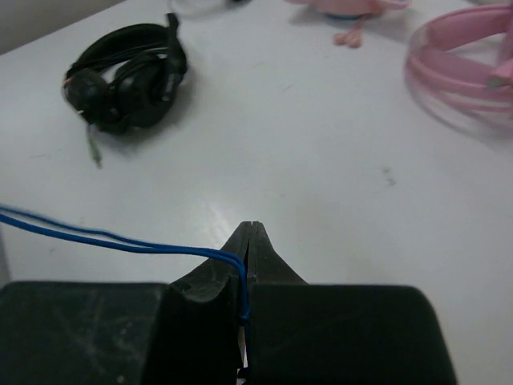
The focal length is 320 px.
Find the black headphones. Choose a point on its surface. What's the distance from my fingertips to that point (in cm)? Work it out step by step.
Where the fingertips would meet: pixel (251, 230), depth: about 14.9 cm
Black headphones: pixel (139, 95), depth: about 35.5 cm
Ahead = object depth - fingertip depth = 35.5 - 14.9 = 20.6 cm
Right of the fingertips: about -13.4 cm
Down from the fingertips: about -12.6 cm
Distance = sqrt(ahead^2 + right^2 + down^2) = sqrt(20.6^2 + (-13.4)^2 + (-12.6)^2) = 27.6 cm
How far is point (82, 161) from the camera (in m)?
0.386
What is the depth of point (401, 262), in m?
0.287
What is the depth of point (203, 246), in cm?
31.4
